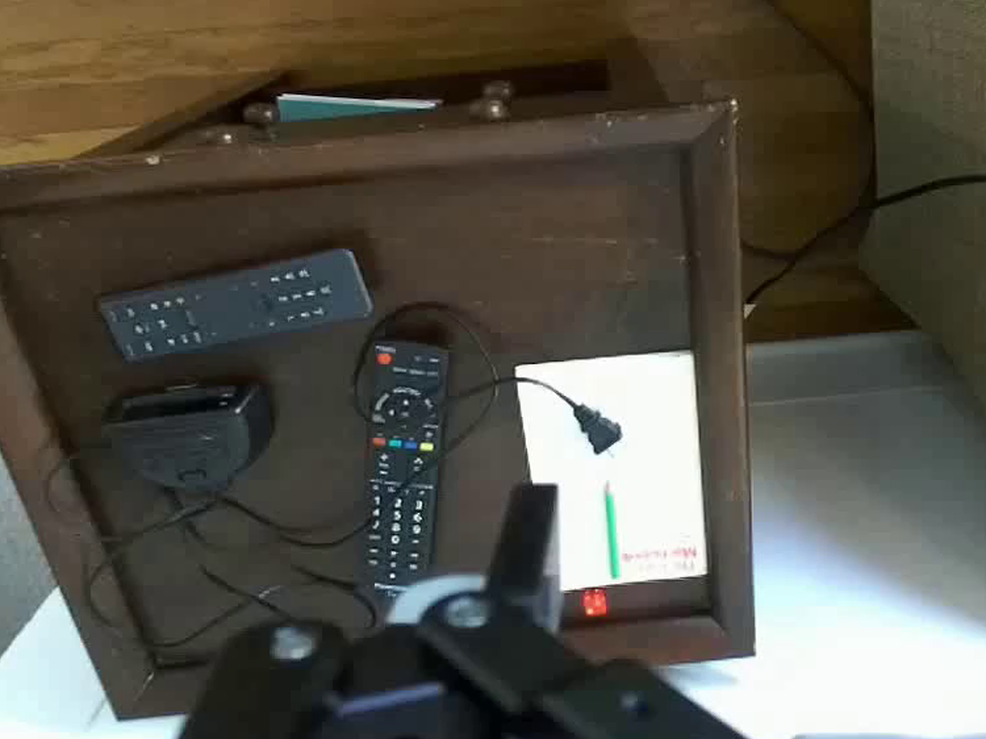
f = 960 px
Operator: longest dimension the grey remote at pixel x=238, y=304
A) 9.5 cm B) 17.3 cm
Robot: B)
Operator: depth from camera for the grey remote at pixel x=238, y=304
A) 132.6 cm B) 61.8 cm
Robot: B)
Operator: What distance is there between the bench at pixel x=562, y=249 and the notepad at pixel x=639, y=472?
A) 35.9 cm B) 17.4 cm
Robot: B)
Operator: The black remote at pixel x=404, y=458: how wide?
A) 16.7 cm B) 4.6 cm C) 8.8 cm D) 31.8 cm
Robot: B)
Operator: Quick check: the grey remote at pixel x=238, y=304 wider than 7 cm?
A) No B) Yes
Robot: A)
